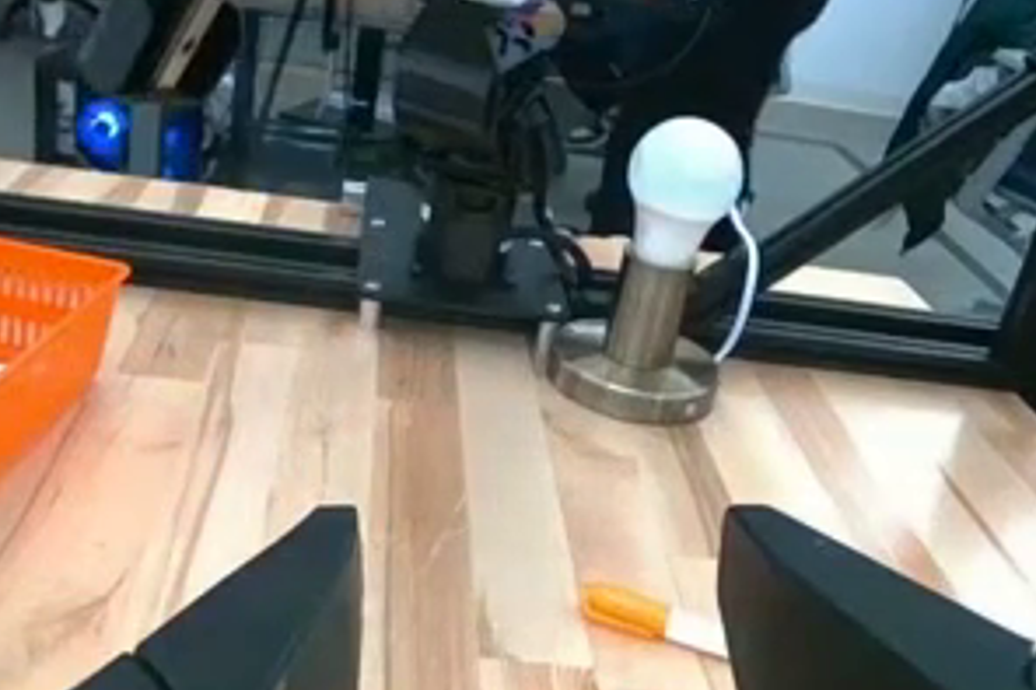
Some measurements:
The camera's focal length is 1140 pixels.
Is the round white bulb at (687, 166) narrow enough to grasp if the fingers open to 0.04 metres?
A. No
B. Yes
A
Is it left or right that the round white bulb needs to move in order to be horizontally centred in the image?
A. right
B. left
B
